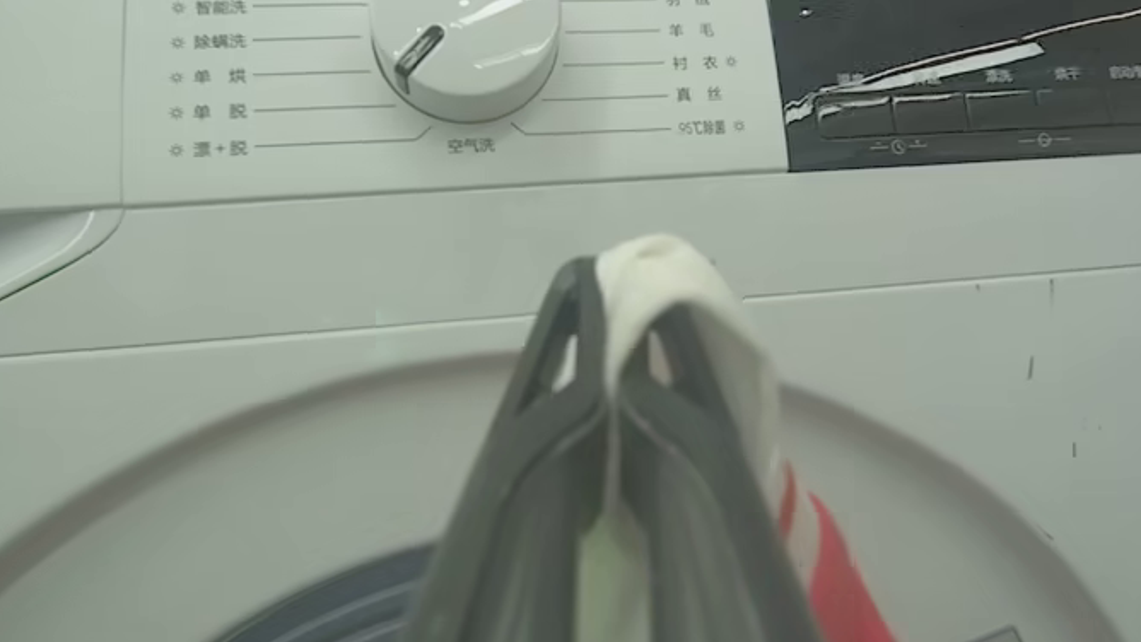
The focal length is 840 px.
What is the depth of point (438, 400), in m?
0.258
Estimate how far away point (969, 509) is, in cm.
28.4
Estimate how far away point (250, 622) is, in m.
0.257
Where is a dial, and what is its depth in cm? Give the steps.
Location: (463, 21)
Edges: (369, 21), (559, 21)
Span in pixels = 559 − 369 = 190 px
Real span ≈ 5.3 cm
Depth = focal length × real span / span in pixels = 840 × 5.3 / 190 = 23.4 cm
